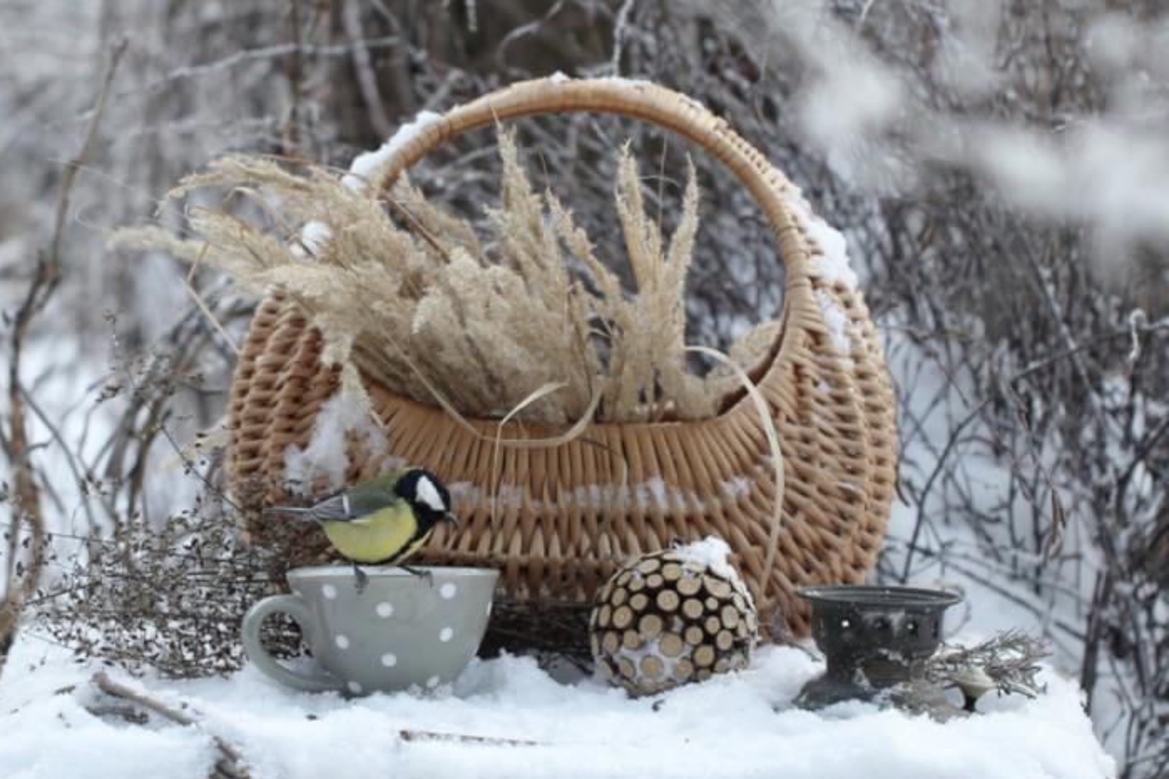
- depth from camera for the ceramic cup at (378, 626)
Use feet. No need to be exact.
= 4
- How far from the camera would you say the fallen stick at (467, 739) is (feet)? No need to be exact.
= 4
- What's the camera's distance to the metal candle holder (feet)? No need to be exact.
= 4
